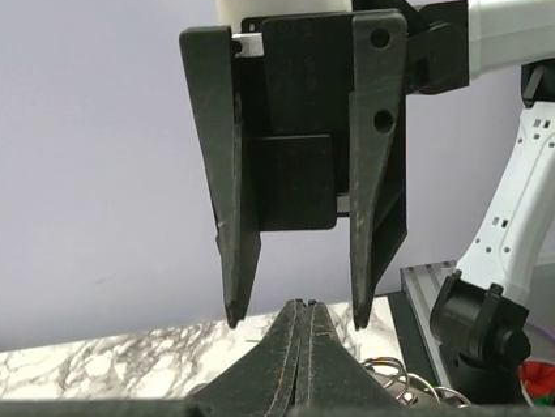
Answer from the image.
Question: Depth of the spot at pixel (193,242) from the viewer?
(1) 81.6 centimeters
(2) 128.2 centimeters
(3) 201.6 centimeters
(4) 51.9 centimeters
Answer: (1)

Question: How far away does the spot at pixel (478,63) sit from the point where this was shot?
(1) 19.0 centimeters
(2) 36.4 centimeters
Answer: (2)

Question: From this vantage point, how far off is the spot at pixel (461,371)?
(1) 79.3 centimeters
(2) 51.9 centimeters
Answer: (2)

